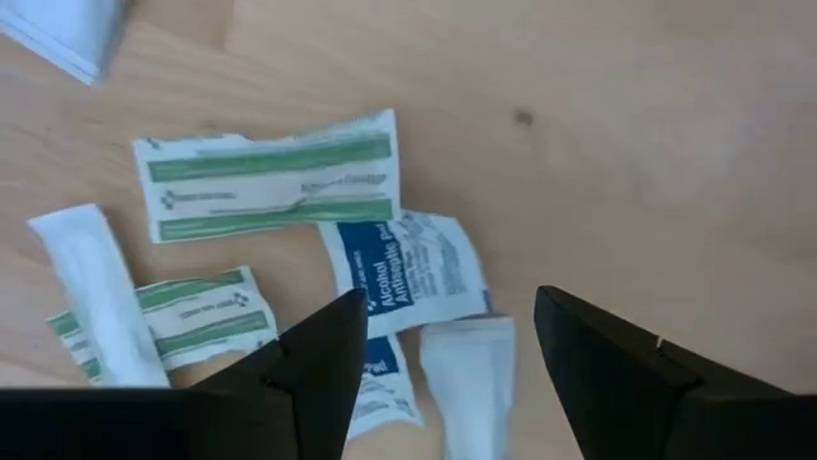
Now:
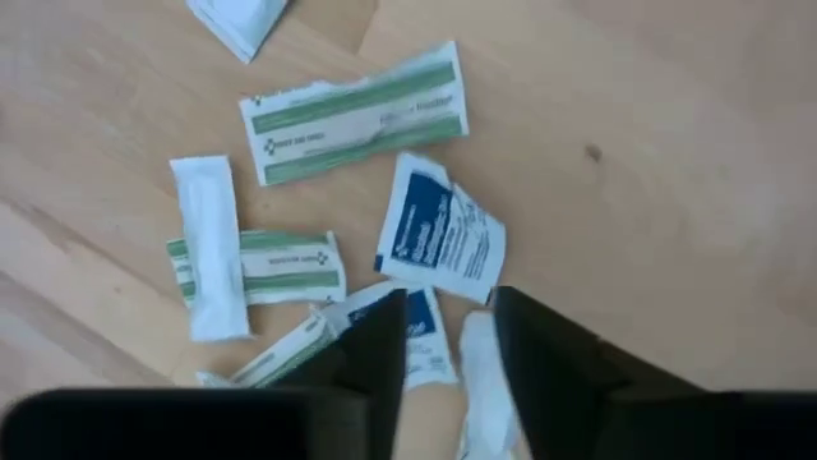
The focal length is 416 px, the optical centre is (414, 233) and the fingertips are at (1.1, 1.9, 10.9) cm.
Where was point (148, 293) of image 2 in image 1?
[47, 381]
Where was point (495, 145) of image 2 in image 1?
[420, 132]
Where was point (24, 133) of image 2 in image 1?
out of view
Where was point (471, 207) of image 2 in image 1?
[409, 217]
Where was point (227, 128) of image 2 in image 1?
[92, 171]
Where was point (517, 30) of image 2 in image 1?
out of view
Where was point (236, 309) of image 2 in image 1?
[155, 379]
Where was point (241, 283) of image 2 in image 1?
[154, 347]
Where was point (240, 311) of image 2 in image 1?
[160, 379]
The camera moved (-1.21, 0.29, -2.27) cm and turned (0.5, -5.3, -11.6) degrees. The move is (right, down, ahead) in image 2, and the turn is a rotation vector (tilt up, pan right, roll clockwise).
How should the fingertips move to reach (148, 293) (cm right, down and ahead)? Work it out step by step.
In image 1: (47, 381)
Lens distortion: small
Corrected for the turn = (47, 381) rotated by (-0.5, 5.3, 11.6) degrees = (89, 306)
Parallax in x = 89 - 148 = -59 px
Pixels from centre = 89 - 414 = -325 px
Depth = (focal length * move right - pixels from centre * move ahead) / parallax = (416 * (-1.21) - (-325) * (-2.27)) / (-59) = (-503.36 - 737.75) / (-59) = -1241.11 / (-59) = 21.0 cm
Right of the camera: about -13.6 cm
Down from the camera: about 3.1 cm
Offset = (right, down, depth) - fingertips = (-13.6, 3.1, 21.0) - (1.1, 1.9, 10.9) = (-14.7, 1.2, 10.1) cm
Between the fingers? no
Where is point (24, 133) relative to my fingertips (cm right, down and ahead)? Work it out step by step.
In image 1: out of view, so can't triangulate
Estimated depth: about 19.4 cm
Right of the camera: about -18.4 cm
Down from the camera: about -4.7 cm
Offset = (right, down, depth) - fingertips = (-18.4, -4.7, 19.4) - (1.1, 1.9, 10.9) = (-19.5, -6.6, 8.5) cm
Between the fingers? no
